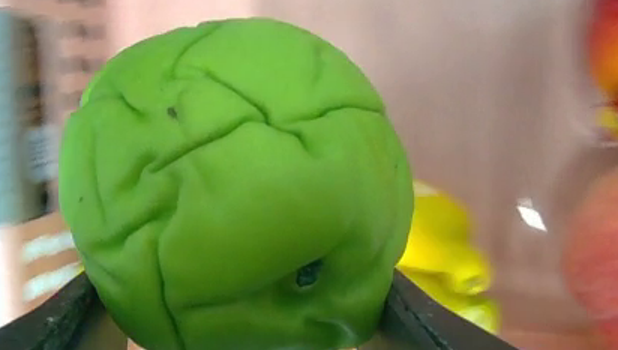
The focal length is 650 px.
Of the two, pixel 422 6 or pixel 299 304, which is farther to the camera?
pixel 422 6

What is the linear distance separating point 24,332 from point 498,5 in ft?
0.75

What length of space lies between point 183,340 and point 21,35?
7.18 inches

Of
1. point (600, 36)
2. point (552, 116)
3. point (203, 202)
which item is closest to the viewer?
point (203, 202)

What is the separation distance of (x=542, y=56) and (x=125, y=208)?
0.696 ft

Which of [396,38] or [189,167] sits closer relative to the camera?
[189,167]

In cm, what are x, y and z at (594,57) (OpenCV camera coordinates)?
(9.0, -3.7, 21.6)

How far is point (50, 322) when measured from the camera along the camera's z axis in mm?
95

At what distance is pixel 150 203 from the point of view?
0.10 meters

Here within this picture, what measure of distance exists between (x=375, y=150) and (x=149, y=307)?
0.04 meters

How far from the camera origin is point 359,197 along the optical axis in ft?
0.33

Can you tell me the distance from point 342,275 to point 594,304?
14.3 cm

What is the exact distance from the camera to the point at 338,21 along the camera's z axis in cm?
28.1

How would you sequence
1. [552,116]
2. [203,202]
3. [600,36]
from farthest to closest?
[552,116]
[600,36]
[203,202]

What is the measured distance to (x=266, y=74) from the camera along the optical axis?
10.1cm

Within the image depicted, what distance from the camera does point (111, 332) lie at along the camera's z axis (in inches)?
4.52

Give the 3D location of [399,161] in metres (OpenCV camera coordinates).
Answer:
(0.015, -0.002, 0.110)

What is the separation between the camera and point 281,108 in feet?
0.32

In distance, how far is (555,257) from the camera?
0.27 m

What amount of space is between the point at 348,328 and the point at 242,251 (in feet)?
0.09

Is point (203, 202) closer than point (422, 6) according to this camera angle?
Yes

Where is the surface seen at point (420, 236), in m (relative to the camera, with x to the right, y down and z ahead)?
(0.037, 0.021, 0.227)

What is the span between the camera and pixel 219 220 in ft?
0.31
